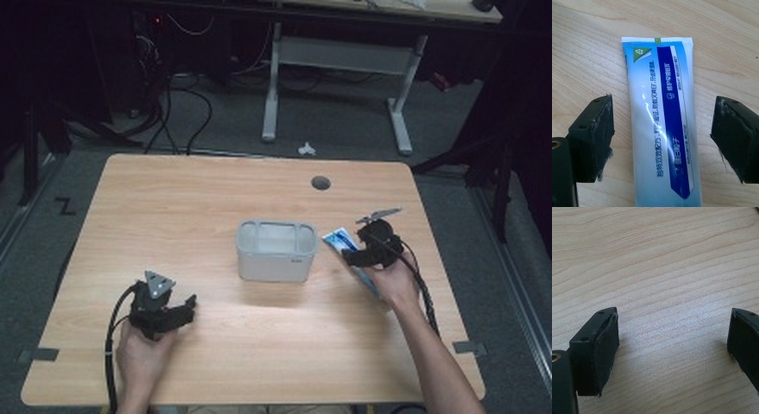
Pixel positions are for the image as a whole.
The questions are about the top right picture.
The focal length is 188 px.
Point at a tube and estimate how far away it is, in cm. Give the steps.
Position in the image: (664, 125)
Opposite edges: (631, 123), (694, 120)
Apparent span = √((694 - 631)² + (123 - 120)²) = 63 px
True span ≈ 4.1 cm
Depth = focal length · true span / apparent span = 188 · 4.1 / 63 = 12.2 cm
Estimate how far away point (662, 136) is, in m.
0.112
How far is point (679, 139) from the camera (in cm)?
11.2
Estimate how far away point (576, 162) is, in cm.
7.2
